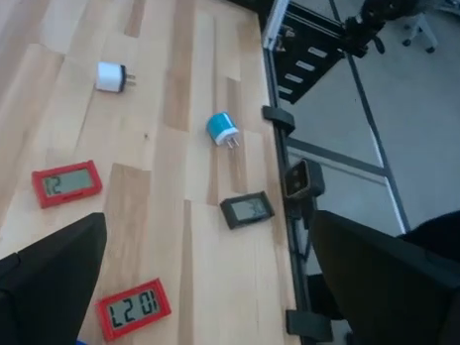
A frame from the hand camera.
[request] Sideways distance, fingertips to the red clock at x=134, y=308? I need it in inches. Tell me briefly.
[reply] About 2.2 inches to the left, I think.
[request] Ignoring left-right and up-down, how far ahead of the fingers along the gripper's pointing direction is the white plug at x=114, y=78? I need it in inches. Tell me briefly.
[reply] 12.8 inches forward.
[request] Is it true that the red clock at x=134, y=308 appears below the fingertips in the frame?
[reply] Yes.
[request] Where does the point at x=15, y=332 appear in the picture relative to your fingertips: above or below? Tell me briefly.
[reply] In the picture, the point at x=15, y=332 is below the fingertips.
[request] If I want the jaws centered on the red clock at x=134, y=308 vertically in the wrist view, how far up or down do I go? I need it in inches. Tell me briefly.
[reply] That's 6.5 inches down, gripper frame.
